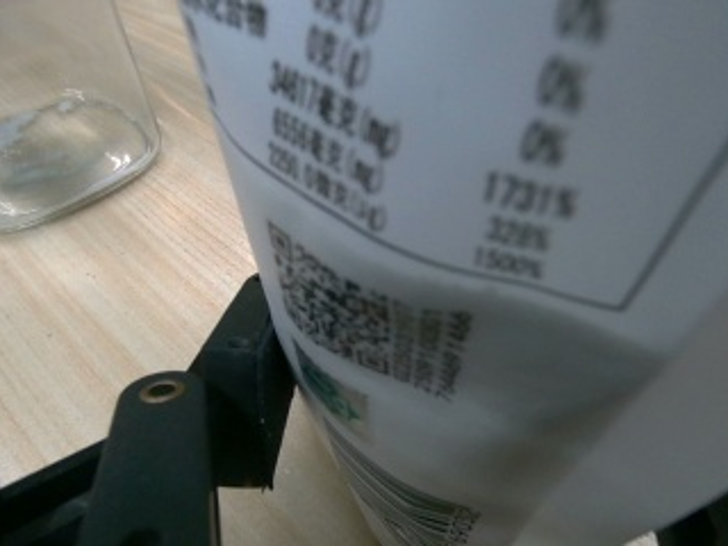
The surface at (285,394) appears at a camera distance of 9 centimetres.
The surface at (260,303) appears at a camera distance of 9 centimetres.
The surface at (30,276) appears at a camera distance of 15 centimetres.
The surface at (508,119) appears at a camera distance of 4 centimetres.
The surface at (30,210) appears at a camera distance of 15 centimetres.
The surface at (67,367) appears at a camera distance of 13 centimetres.
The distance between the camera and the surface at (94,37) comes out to 14 centimetres.
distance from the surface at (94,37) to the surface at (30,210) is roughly 6 centimetres
